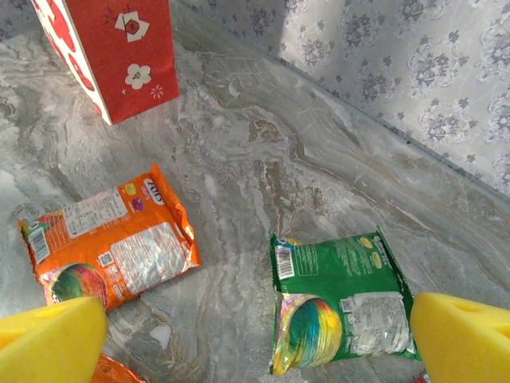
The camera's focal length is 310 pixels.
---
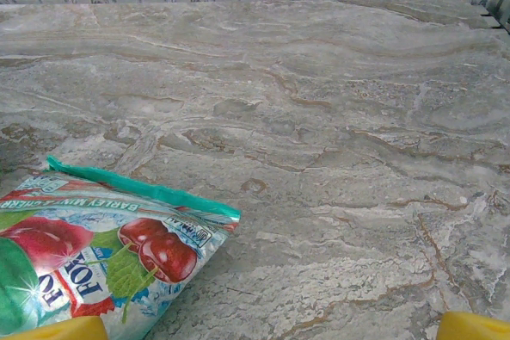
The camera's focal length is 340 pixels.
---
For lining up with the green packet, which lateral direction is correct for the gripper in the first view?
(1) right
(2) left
1

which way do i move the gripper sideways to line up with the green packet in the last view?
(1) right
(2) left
2

